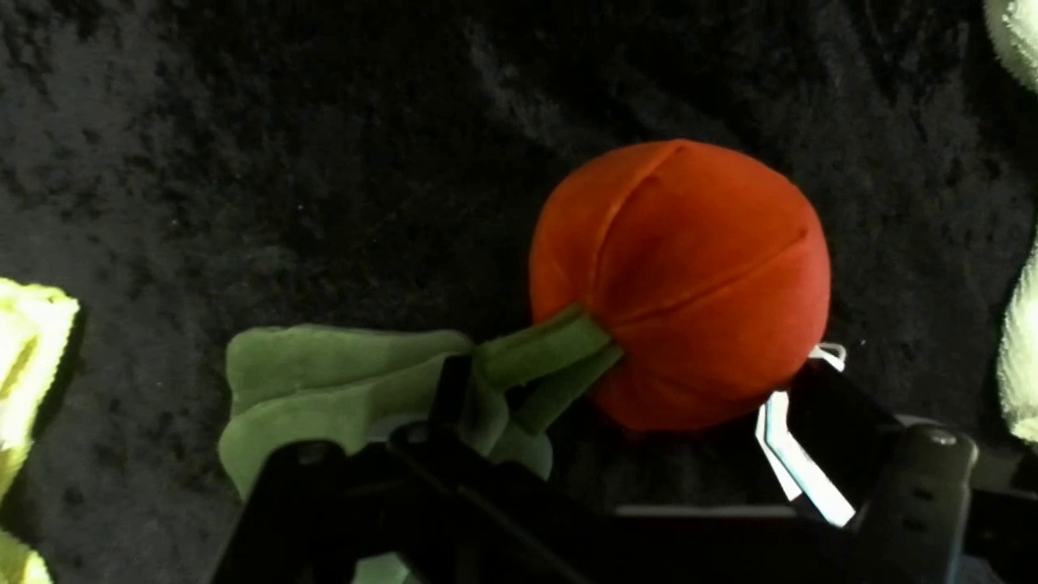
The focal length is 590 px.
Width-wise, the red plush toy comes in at 0.057 meters.
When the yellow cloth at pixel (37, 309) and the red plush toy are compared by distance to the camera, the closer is the red plush toy.
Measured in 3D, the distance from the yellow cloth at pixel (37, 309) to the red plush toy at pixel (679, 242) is 0.191 meters.
